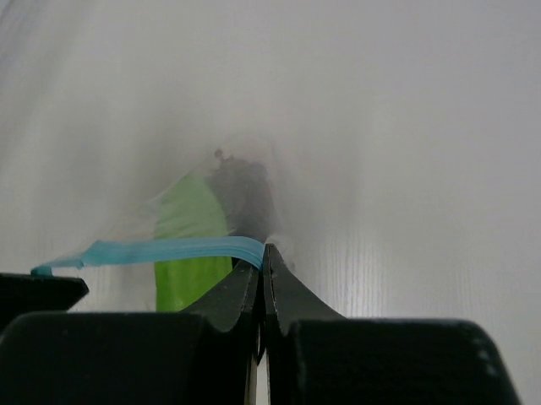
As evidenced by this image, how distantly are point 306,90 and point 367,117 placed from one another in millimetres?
69

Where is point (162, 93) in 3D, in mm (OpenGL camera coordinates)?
(-112, 116, -342)

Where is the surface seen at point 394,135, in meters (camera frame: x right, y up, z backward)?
(0.128, 0.072, -0.340)

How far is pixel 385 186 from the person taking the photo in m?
0.332

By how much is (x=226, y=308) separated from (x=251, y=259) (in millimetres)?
43

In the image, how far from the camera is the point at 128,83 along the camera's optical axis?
1.123ft

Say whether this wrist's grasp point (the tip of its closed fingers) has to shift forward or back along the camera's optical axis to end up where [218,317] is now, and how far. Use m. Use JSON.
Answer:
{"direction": "back", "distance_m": 0.077}

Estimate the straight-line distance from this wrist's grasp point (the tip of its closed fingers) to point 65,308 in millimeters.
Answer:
156

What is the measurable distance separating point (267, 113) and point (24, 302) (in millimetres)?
255

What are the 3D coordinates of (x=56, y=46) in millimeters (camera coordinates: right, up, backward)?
(-227, 168, -347)

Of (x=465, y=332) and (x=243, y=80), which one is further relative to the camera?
(x=243, y=80)

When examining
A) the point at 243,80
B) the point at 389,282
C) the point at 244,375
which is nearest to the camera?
the point at 244,375

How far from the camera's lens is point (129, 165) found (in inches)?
12.99

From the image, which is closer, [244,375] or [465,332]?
[465,332]

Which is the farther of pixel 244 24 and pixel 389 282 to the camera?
pixel 244 24

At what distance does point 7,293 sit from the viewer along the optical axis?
0.622ft

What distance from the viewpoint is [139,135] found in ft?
1.098

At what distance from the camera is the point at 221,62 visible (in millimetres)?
348

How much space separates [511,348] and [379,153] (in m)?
0.226

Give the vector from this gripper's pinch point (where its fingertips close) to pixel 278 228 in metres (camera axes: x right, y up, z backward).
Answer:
(0.012, -0.002, -0.175)

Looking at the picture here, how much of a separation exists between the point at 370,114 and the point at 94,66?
0.294 meters

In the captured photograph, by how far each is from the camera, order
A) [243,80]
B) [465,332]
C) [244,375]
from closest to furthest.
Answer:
1. [465,332]
2. [244,375]
3. [243,80]

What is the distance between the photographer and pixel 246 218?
1.067 ft

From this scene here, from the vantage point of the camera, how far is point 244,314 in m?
0.076

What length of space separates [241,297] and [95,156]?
30.4 cm

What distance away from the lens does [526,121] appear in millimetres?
346

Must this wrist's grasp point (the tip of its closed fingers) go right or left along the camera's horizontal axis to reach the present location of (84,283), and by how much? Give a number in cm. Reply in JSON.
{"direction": "left", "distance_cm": 12.8}
